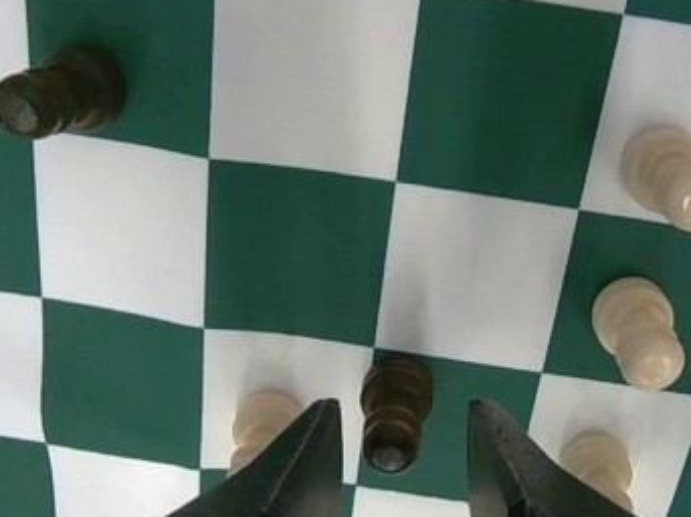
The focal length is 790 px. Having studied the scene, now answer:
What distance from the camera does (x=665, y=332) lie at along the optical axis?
14.1 centimetres

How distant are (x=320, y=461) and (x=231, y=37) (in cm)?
8.2

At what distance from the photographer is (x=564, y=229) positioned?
0.158 metres

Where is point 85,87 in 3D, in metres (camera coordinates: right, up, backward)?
(-0.046, 0.030, -0.149)

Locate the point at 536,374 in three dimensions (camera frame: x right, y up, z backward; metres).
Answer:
(0.042, -0.026, -0.170)

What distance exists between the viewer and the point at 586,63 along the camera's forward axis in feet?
0.484

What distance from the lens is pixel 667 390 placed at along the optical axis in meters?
0.168

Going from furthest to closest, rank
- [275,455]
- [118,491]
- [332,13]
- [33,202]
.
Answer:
[118,491] → [33,202] → [332,13] → [275,455]

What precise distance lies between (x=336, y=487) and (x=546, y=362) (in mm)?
55

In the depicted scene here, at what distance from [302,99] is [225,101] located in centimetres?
1.5

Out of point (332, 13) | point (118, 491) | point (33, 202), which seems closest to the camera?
point (332, 13)

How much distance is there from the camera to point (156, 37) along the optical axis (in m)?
0.156

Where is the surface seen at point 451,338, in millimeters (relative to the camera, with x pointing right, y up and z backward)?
(23, -17, -170)

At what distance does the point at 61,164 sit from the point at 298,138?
0.049m

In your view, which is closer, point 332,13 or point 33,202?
point 332,13

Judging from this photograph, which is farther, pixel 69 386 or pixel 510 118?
pixel 69 386

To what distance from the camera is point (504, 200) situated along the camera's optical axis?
6.23 inches

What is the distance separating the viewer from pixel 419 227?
0.162m

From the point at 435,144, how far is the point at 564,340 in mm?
50

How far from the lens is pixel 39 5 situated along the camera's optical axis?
0.157 m

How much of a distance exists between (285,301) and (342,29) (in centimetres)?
5.7

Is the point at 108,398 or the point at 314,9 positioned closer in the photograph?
the point at 314,9

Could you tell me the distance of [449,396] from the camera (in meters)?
0.174
